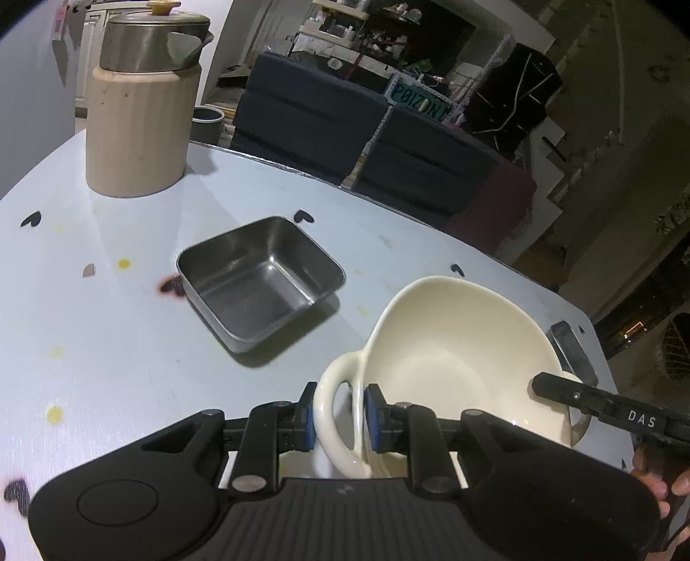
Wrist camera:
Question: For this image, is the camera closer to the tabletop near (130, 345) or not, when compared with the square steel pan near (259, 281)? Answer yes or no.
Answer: yes

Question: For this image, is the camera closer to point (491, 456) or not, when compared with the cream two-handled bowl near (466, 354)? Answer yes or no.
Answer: yes

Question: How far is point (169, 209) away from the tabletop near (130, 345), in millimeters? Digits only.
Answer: 171

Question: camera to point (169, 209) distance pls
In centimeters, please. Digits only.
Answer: 30.6

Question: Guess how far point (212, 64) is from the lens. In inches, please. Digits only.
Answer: 49.7

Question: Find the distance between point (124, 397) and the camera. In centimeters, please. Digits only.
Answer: 18.8

